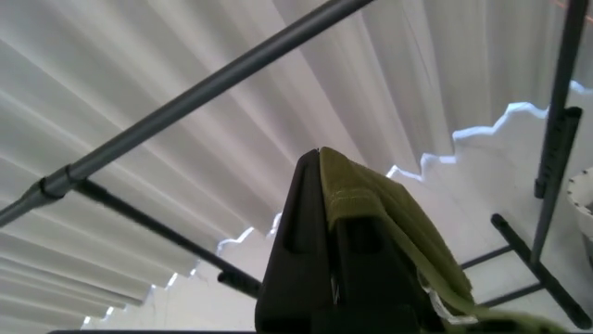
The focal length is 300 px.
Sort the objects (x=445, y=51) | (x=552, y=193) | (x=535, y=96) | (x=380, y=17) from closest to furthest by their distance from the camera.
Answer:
(x=552, y=193) → (x=380, y=17) → (x=445, y=51) → (x=535, y=96)

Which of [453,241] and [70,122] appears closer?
[70,122]

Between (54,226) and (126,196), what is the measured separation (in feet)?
1.214

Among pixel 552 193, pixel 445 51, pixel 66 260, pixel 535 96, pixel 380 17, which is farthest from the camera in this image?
pixel 66 260

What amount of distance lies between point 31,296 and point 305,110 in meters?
1.752

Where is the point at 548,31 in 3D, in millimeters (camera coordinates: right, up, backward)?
(894, 491, -1066)

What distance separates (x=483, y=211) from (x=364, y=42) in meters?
0.819

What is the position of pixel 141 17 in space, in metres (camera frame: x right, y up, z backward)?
(-0.440, 0.430, -0.842)

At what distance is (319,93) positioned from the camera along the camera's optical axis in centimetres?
111.0

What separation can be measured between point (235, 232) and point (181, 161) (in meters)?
0.562

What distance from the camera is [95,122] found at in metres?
1.035

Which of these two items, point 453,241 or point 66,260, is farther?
point 66,260

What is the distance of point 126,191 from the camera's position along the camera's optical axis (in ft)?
4.269

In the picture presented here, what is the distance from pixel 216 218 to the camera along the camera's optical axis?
150.7cm

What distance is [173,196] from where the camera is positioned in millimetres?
1348

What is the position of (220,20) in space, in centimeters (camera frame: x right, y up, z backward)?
(-22.6, 43.7, -88.2)

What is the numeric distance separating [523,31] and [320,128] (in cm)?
81.8

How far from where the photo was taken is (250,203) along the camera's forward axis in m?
1.484

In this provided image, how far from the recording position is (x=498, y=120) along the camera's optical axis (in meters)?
1.380

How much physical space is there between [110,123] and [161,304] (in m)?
1.174

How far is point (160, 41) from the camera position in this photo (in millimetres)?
896

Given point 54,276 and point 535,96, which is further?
point 54,276

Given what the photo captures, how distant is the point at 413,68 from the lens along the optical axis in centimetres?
110.3
